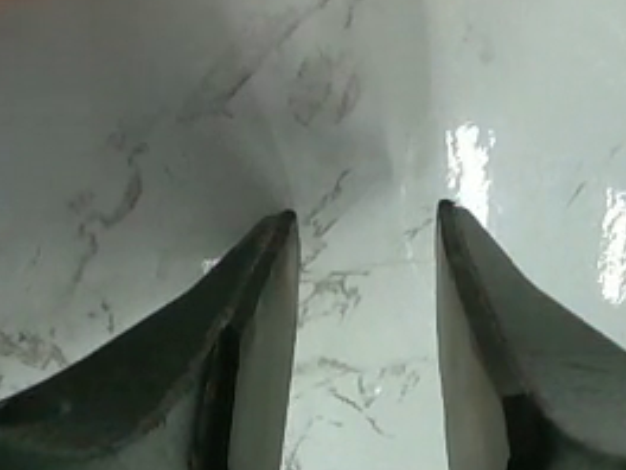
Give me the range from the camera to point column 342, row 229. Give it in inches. That's 6.3 inches.
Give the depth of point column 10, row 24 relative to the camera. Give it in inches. About 4.5 inches from the camera.
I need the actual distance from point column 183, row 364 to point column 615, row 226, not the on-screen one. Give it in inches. Somewhere around 5.2 inches.
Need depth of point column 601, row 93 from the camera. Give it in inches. Maybe 6.8 inches.
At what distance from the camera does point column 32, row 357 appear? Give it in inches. About 5.7 inches.
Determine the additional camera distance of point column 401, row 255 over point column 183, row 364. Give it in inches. That's about 3.2 inches.
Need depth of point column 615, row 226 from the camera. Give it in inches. Depth: 7.8 inches.
